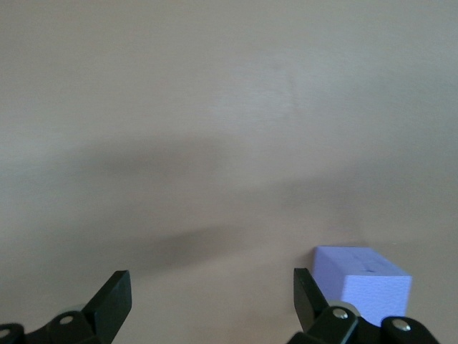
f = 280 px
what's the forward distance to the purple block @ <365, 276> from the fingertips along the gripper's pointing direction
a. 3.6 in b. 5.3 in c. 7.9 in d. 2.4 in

d

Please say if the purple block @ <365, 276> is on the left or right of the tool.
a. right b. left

a

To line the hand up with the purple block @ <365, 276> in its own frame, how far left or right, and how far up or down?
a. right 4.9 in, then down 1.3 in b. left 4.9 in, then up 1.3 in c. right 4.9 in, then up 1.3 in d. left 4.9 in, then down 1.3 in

a

